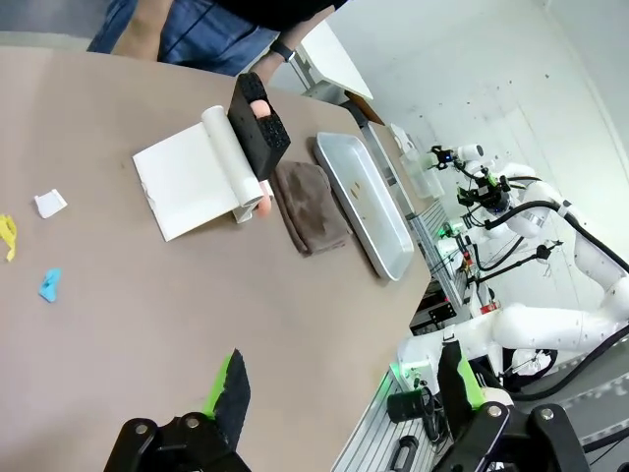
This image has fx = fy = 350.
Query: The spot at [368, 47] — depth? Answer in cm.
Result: about 310.5cm
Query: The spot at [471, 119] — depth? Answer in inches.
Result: about 129.2in
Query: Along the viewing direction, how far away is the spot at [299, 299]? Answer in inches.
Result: about 19.4in
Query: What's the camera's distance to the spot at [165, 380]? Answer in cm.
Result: about 28.3cm
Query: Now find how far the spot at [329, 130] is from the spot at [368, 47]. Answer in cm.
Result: about 287.6cm
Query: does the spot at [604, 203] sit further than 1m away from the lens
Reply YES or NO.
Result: YES
